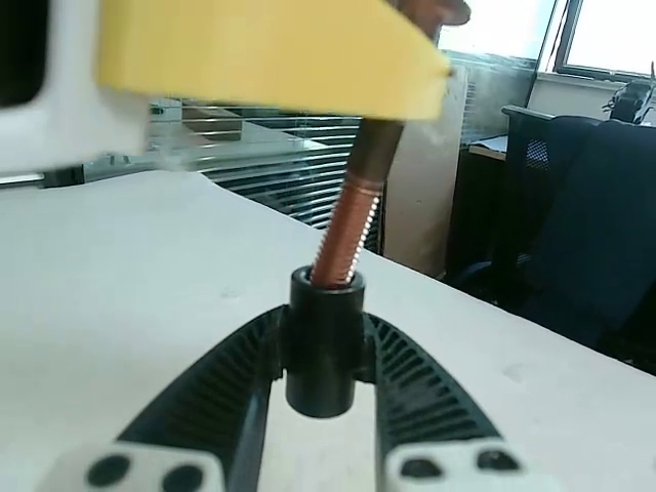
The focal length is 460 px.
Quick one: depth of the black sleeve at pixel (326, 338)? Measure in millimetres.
123
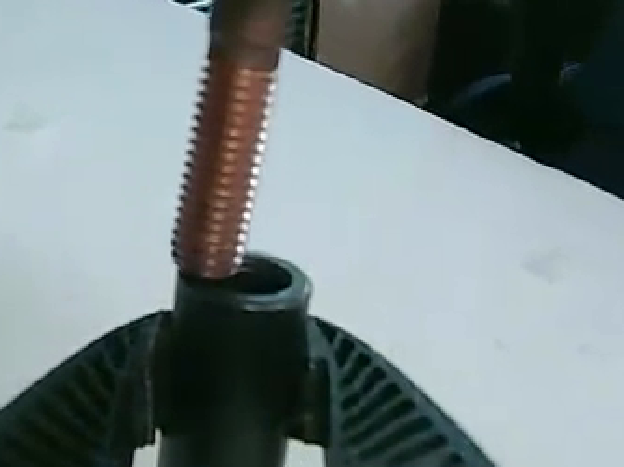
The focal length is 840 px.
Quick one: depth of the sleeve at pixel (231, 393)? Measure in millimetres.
120
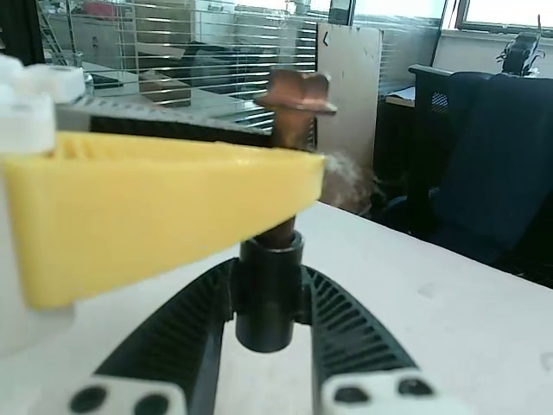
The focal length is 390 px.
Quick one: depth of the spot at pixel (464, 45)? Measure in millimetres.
2378
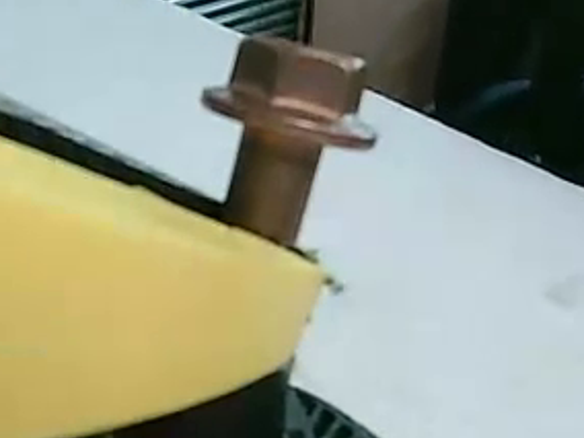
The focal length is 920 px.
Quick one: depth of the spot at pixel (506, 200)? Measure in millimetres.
470
